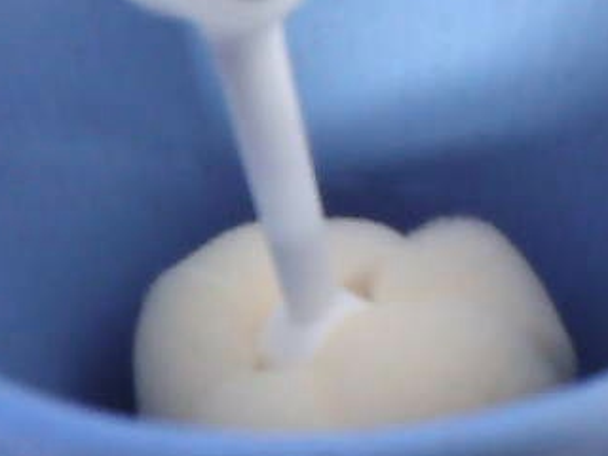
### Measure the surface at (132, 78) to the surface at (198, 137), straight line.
1.3 centimetres.

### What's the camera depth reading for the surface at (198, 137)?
11.4 centimetres.

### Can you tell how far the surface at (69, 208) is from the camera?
10.2 centimetres.

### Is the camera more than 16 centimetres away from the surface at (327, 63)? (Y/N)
N.

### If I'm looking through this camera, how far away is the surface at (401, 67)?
10.9 centimetres.

